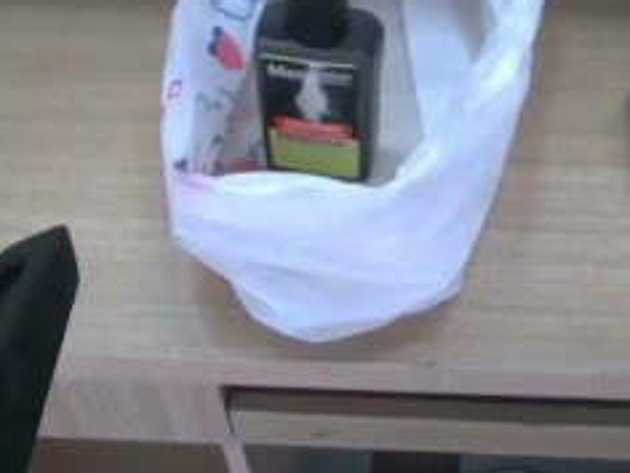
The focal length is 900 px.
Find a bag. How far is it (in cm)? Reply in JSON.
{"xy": [340, 255], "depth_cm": 40.3}
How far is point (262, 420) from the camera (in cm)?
54.7
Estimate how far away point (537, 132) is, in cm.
53.4
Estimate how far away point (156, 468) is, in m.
1.04
